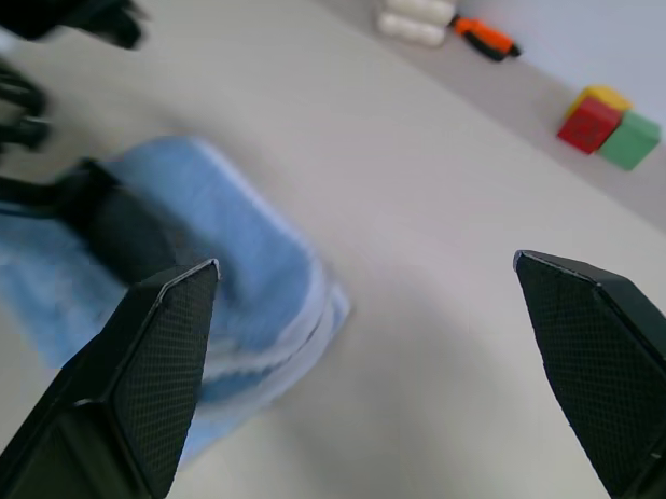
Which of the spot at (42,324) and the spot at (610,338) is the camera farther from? Looks like the spot at (42,324).
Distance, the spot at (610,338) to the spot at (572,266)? ~19 millimeters
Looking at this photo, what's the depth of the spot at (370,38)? It's 510 millimeters away.
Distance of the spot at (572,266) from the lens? Estimated at 84 millimeters.
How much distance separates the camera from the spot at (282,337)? I'd estimate 203 millimeters.
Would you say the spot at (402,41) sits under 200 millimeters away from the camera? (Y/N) N
